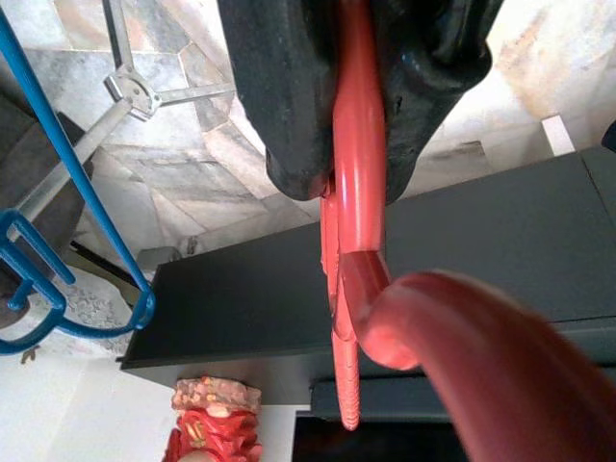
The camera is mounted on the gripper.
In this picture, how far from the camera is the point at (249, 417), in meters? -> 0.996 m
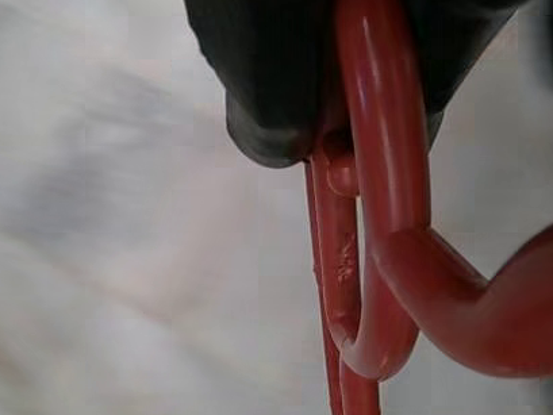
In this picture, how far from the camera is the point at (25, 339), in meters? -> 0.648 m
